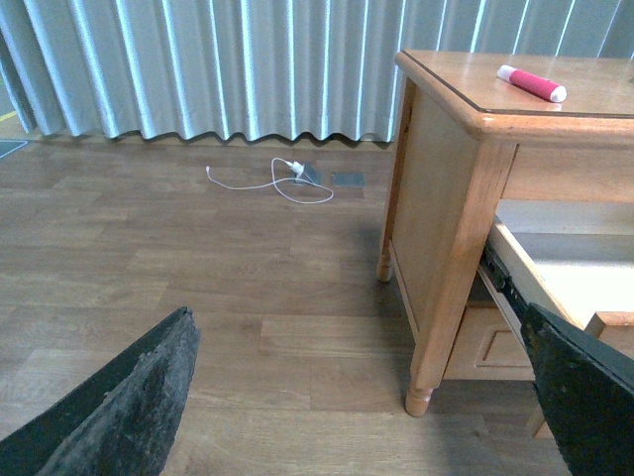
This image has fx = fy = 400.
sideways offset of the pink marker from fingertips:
right by 225 mm
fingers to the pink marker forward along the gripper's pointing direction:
343 mm
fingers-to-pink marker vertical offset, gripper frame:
up by 6 mm
